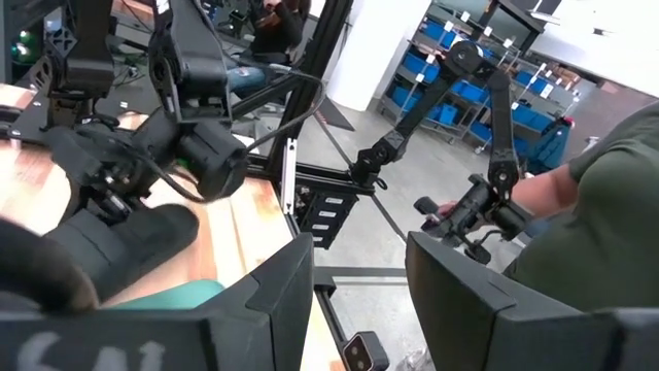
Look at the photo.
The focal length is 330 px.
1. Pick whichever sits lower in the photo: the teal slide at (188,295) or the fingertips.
the teal slide at (188,295)
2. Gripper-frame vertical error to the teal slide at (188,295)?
19.7 cm down
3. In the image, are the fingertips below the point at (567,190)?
yes
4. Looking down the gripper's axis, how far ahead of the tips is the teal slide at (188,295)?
22.9 cm
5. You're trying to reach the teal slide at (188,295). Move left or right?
left
